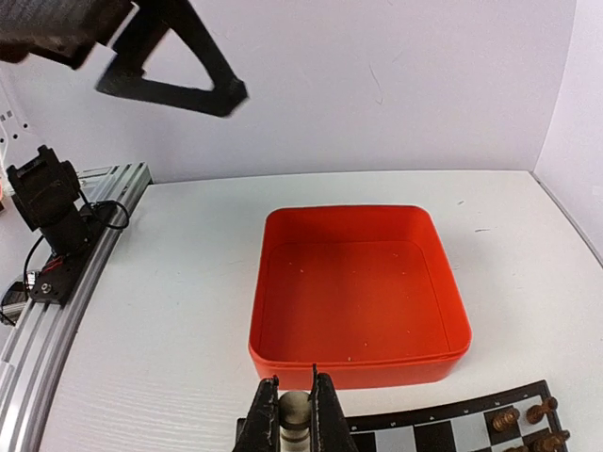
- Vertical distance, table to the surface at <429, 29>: 0.232 m
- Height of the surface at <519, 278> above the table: 0.000 m
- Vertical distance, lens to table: 0.282 m
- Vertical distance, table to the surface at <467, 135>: 0.058 m
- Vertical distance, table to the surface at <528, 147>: 0.039 m
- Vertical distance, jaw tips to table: 0.181 m
